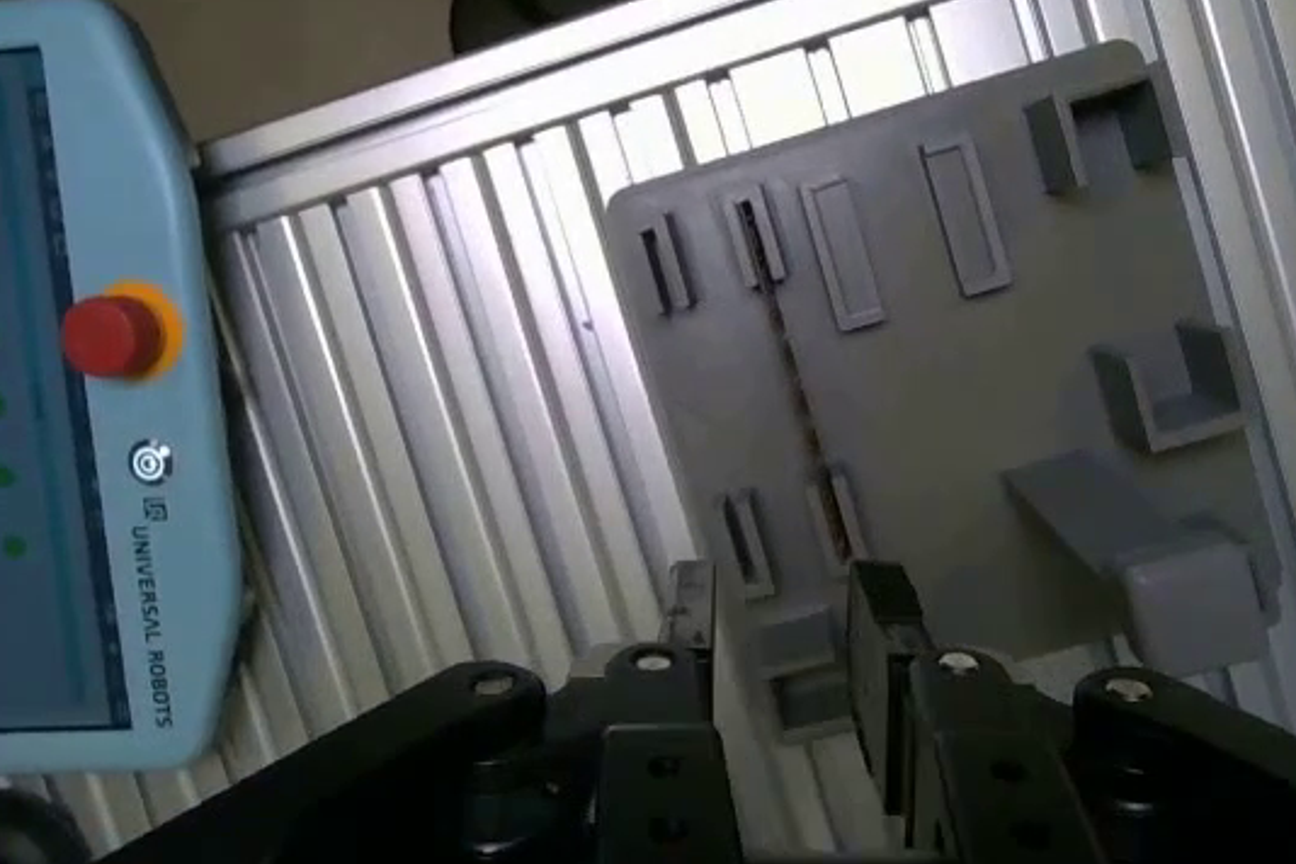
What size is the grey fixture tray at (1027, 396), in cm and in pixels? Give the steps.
Physical size ~ 20.1 cm
Opposite edges: (686, 487), (1231, 336)
Size in the image = sqrt((1231 - 686)**2 + (487 - 336)**2) = 566 px
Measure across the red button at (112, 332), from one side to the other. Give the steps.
Physical size ~ 2.8 cm
Opposite edges: (112, 297), (112, 377)
Size in the image = 377 - 297 = 80 px
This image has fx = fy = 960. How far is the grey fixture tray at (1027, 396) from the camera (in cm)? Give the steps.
Distance = focal length * physical size / size in the image = 960 * 20.1 / 566 = 34.1 cm
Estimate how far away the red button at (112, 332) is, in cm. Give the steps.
Distance = focal length * physical size / size in the image = 960 * 2.8 / 80 = 33.6 cm
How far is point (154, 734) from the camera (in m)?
0.363
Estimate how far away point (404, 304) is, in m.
0.382
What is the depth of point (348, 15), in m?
1.153
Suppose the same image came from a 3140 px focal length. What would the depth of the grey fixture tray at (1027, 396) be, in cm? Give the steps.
Distance = focal length * physical size / size in the image = 3140 * 20.1 / 566 = 111.5 cm
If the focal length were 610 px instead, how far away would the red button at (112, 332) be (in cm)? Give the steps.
Distance = focal length * physical size / size in the image = 610 * 2.8 / 80 = 21.4 cm
